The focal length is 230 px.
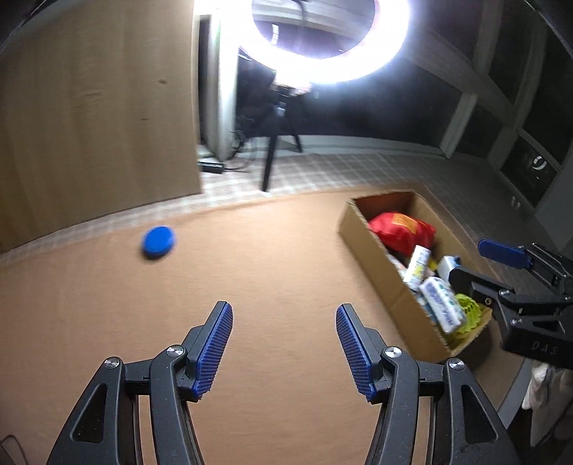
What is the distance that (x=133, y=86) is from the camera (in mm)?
228

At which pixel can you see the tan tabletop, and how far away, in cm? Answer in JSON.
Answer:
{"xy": [268, 260], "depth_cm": 31.2}

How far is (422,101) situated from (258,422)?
0.918 m

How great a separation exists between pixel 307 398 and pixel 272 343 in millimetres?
76

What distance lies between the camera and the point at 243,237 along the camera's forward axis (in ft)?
1.094

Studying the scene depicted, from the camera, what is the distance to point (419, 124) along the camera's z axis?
668 millimetres

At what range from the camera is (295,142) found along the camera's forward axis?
505mm

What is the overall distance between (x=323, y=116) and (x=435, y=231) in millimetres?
399

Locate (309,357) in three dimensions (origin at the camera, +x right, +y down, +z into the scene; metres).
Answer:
(0.026, 0.140, 0.230)

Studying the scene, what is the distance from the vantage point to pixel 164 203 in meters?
0.362

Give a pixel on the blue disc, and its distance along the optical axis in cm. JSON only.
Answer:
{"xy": [157, 242], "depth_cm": 29.1}

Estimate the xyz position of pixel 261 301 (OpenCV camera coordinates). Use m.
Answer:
(-0.031, 0.084, 0.271)

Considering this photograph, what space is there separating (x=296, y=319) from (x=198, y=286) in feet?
0.427

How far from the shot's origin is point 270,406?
187 mm

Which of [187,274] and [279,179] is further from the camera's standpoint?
[279,179]

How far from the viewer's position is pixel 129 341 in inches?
7.99

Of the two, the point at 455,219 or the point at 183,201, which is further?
the point at 455,219

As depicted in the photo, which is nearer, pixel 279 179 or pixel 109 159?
pixel 109 159

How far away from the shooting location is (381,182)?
506 mm
